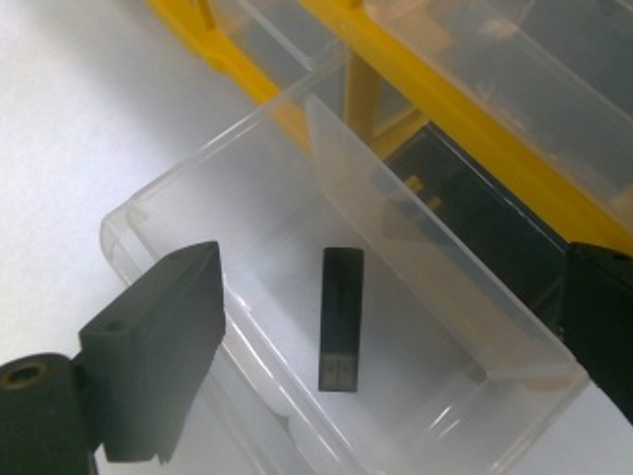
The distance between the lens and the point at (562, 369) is 4.5 inches.
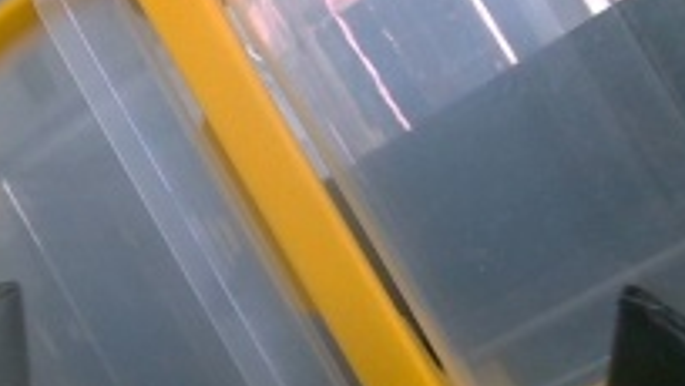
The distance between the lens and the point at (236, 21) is 5.4 inches.
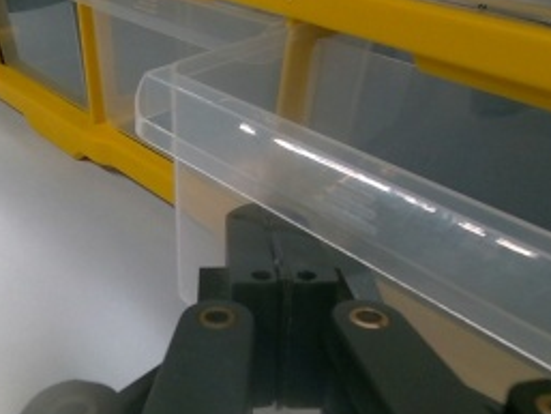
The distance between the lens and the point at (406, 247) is 2.8 inches.
